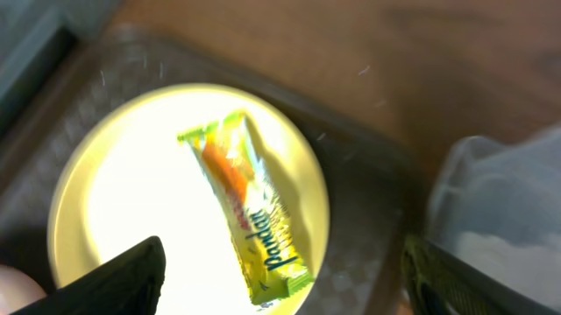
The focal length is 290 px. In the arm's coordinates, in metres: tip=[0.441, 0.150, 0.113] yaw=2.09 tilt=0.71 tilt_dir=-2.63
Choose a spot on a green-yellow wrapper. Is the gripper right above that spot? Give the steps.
Green-yellow wrapper: pixel (277, 275)
Where the gripper would land: (276, 249)
Offset right in the image ≈ 0.000 m
Offset up in the image ≈ -0.015 m
Image right, in the arm's axes = (cos(yaw), sin(yaw)) = (cos(2.09), sin(2.09)) = (-0.496, 0.868)
Image up, in the arm's axes = (-sin(yaw), cos(yaw)) = (-0.868, -0.496)
Move = offset right * image right + offset up * image up = 0.000 * (-0.496, 0.868) + (-0.015) * (-0.868, -0.496) = (0.013, 0.007) m
Goal = tip + move = (0.441, 0.150) + (0.013, 0.007) = (0.454, 0.157) m
Length of the move = sqrt(0.013^2 + 0.007^2) = 0.015 m
Lined up (within 0.02 m)? 0.015 < 0.02, so yes
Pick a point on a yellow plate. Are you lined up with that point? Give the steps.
Yellow plate: pixel (119, 150)
Where the gripper would land: (276, 249)
Offset right in the image ≈ -0.118 m
Offset up in the image ≈ 0.070 m
Image right, in the arm's axes = (cos(yaw), sin(yaw)) = (cos(2.09), sin(2.09)) = (-0.496, 0.868)
Image up, in the arm's axes = (-sin(yaw), cos(yaw)) = (-0.868, -0.496)
Move = offset right * image right + offset up * image up = -0.118 * (-0.496, 0.868) + 0.070 * (-0.868, -0.496) = (-0.002, -0.137) m
Goal = tip + move = (0.441, 0.150) + (-0.002, -0.137) = (0.439, 0.013) m
Length of the move = sqrt((-0.002)^2 + (-0.137)^2) = 0.137 m
Lined up (within 0.02 m)? 0.137 >= 0.02, so no
